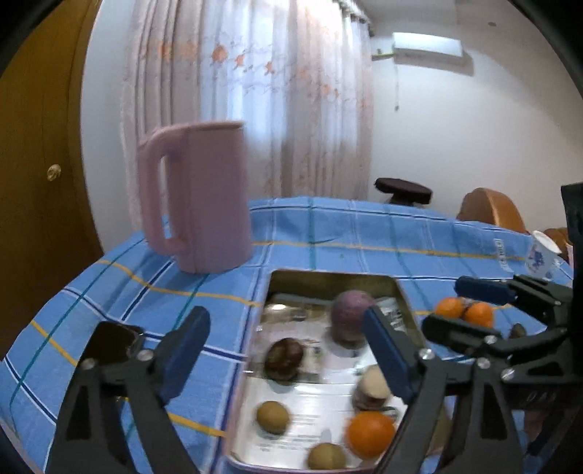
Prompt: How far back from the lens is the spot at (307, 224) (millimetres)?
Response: 406 millimeters

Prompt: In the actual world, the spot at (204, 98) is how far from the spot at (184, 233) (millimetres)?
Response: 833 millimeters

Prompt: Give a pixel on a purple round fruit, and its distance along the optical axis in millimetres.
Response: (352, 314), 191 millimeters

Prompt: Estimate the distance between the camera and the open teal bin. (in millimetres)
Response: I don't see the open teal bin anywhere in the frame.

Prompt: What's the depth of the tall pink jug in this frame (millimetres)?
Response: 270 millimeters

